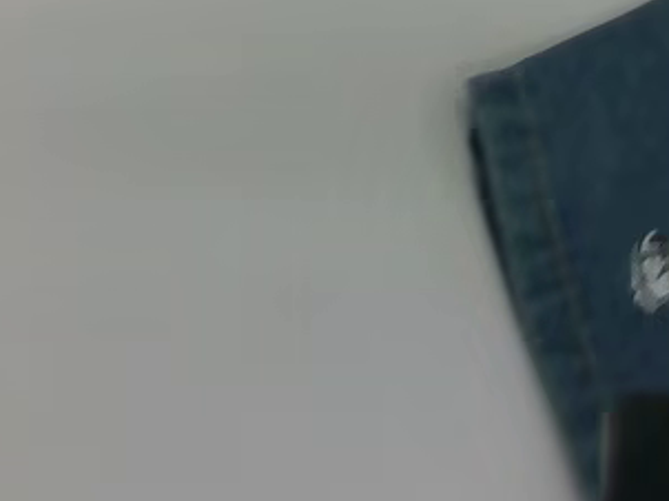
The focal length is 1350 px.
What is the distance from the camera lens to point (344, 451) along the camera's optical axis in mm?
389

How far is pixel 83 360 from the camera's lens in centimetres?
39.7

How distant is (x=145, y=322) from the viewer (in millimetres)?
402

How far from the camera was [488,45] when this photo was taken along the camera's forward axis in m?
0.426

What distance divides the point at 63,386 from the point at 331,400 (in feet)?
0.245

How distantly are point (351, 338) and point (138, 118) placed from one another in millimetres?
95

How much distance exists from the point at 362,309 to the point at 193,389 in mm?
53

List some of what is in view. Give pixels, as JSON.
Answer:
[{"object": "leg hems", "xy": [523, 213]}]

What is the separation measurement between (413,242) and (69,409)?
10.8cm

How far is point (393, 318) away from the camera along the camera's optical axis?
1.317 feet

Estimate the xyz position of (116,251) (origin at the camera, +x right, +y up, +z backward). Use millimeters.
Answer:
(-64, 0, -409)

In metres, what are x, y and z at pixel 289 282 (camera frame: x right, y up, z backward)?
(-0.013, -0.009, -0.406)

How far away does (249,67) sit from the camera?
428 mm

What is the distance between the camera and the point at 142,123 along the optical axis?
0.423 meters

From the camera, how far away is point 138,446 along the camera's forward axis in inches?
15.33
